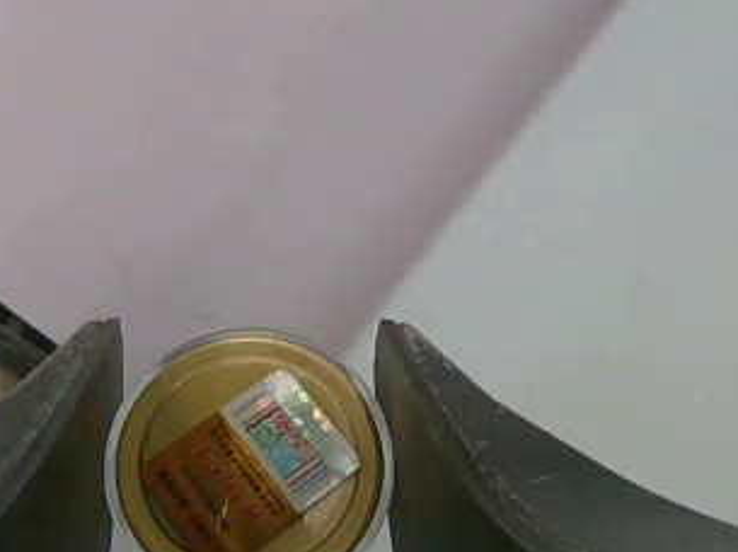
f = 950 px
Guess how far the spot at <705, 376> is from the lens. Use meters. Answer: 0.644
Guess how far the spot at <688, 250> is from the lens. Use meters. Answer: 0.718
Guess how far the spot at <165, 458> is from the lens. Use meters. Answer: 0.128
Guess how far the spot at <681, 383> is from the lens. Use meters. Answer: 0.651
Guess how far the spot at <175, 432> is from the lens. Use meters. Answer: 0.130
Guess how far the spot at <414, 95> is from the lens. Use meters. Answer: 0.943
